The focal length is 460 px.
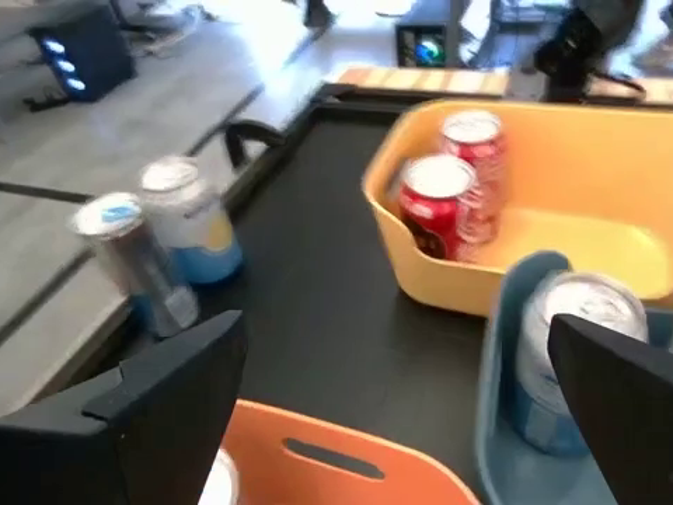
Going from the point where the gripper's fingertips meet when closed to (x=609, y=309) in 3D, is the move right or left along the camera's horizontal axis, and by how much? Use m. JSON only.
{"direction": "right", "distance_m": 0.134}

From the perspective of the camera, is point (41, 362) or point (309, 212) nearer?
point (309, 212)

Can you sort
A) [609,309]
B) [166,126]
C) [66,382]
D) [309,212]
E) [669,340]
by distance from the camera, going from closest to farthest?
1. [609,309]
2. [669,340]
3. [66,382]
4. [309,212]
5. [166,126]

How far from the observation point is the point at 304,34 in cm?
357.3

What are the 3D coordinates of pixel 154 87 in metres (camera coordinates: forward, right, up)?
(3.211, -1.256, 1.143)

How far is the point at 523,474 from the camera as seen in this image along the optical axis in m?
0.294

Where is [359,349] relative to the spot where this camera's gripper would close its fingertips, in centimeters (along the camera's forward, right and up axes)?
(28.9, 0.5, -6.5)

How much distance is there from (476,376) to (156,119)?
2.905 meters

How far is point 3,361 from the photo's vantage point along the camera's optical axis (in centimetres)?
159.3

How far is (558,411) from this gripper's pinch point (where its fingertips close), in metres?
0.207

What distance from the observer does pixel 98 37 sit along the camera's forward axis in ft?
10.148

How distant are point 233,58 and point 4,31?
1.385m

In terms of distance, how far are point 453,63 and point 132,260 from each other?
1971 millimetres

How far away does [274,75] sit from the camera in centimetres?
307.1

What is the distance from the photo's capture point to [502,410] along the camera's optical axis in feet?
1.022

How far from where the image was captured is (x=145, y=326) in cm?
44.5

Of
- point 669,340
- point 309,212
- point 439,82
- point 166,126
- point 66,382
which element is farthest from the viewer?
point 166,126

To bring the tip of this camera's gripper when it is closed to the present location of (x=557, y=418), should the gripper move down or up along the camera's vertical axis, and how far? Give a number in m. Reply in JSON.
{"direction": "down", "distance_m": 0.081}

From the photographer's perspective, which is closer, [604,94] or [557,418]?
[557,418]

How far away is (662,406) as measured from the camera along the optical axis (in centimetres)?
6.9

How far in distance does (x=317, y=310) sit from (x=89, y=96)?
11.010ft

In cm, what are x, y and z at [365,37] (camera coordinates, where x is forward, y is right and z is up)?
(335.0, 21.6, 158.9)

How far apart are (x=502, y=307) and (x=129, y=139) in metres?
2.839

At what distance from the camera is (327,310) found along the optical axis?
436mm

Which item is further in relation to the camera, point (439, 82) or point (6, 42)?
point (6, 42)

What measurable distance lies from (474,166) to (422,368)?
0.178m

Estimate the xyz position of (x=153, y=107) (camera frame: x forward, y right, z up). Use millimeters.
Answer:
(2979, -1174, 934)
